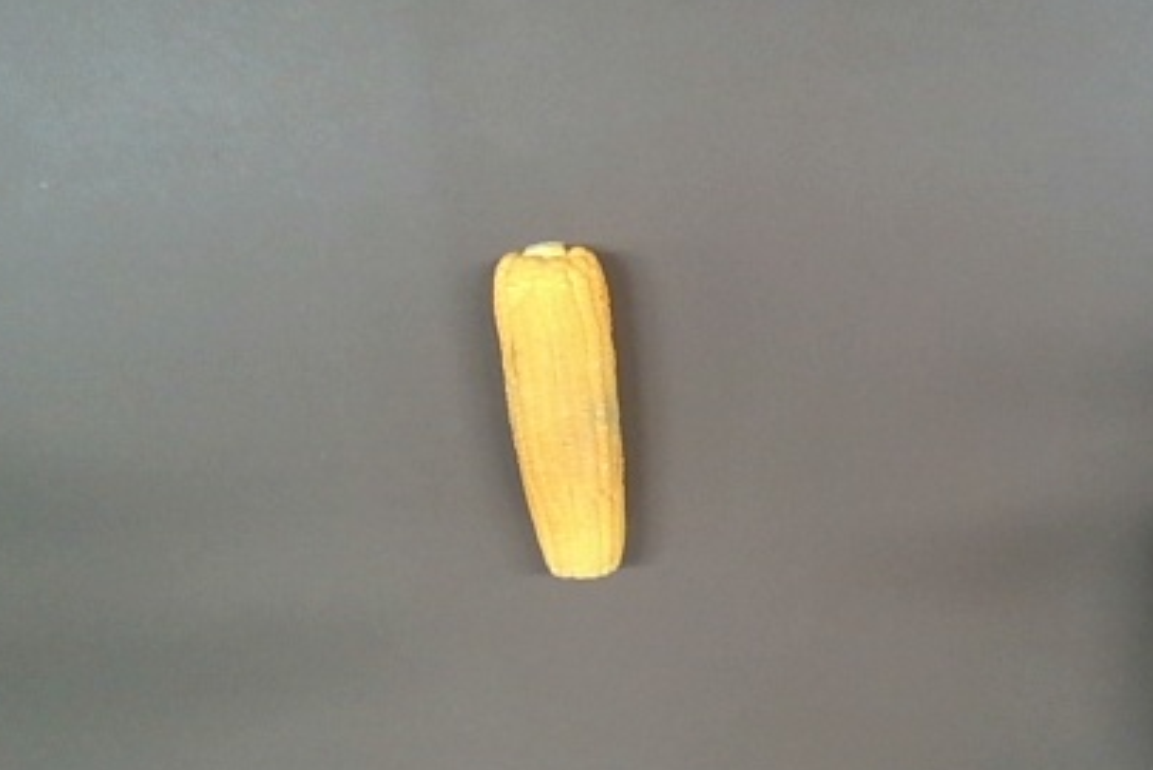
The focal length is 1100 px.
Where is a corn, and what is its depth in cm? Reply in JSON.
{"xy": [560, 450], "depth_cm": 49.3}
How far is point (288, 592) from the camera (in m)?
0.552
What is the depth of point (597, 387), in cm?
49.0
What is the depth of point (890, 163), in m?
0.505
